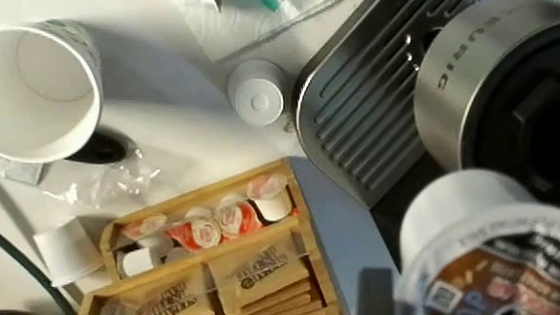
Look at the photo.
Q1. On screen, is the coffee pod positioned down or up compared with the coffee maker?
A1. down

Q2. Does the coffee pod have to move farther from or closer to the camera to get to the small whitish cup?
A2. farther

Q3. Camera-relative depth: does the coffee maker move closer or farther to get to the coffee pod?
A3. closer

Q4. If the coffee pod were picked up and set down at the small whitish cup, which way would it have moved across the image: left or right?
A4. left

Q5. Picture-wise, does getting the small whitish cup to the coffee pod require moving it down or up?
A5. down

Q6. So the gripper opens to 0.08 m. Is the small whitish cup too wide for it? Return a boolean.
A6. false

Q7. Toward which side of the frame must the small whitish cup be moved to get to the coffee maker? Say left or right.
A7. right

